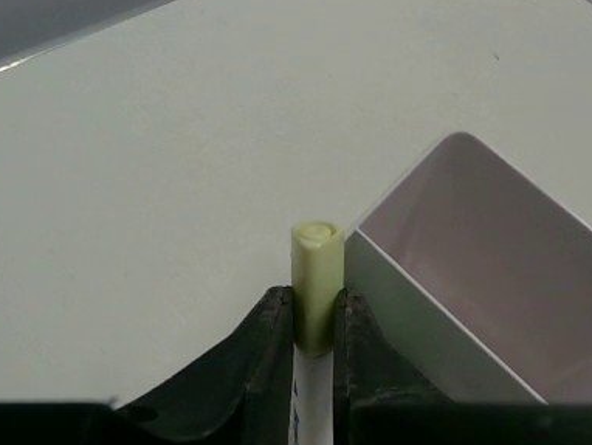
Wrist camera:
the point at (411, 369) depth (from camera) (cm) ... 9.3
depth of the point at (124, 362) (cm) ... 28.8
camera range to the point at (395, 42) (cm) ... 43.6
